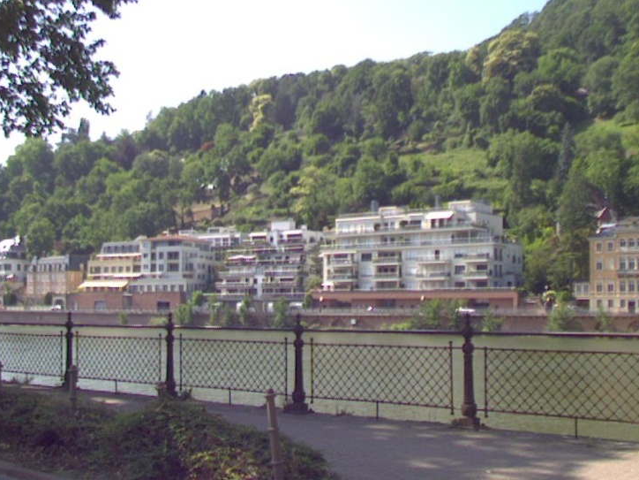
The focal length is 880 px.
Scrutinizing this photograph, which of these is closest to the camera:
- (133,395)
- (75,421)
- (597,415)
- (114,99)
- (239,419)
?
(75,421)

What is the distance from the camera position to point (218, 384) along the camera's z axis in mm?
12676

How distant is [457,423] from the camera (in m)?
10.3

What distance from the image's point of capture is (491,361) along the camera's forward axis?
33.6ft

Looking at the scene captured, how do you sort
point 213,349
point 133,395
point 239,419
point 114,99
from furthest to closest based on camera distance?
point 114,99
point 133,395
point 213,349
point 239,419

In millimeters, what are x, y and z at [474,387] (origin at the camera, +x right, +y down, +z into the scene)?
(1751, 1648, 10258)

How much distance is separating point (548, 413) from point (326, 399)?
2.97 meters

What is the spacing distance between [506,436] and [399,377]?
1654mm

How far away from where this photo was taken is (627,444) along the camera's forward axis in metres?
9.20

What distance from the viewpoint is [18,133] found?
923 inches

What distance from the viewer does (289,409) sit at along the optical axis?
11.7m

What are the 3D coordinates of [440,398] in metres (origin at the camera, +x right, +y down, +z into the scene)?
(1.41, 1.81, 10.50)

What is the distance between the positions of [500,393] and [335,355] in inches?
90.8

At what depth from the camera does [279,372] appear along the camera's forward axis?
1198cm

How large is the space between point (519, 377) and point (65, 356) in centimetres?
804

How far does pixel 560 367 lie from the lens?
974cm

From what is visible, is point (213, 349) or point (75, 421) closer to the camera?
point (75, 421)

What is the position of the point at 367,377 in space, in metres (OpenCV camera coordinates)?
(0.59, 1.70, 11.21)

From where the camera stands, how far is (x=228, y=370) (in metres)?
12.5

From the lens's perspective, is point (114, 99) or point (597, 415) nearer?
point (597, 415)

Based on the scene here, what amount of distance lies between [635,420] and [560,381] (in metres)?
0.84

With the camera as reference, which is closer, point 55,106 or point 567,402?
point 567,402

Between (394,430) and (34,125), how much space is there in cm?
1626
